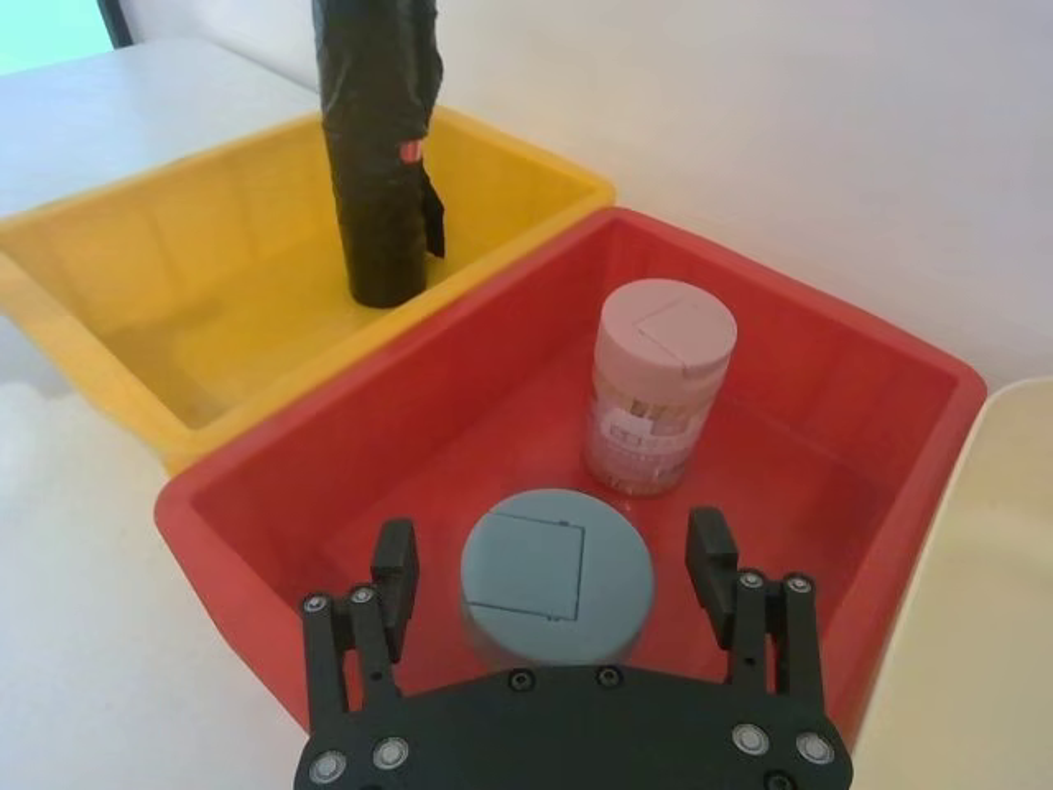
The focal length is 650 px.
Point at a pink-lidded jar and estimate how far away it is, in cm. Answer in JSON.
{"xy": [658, 387], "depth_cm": 22.7}
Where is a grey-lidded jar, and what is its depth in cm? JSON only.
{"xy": [535, 576], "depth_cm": 16.0}
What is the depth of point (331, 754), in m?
0.103
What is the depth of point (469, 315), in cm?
25.4
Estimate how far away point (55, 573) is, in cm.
24.5
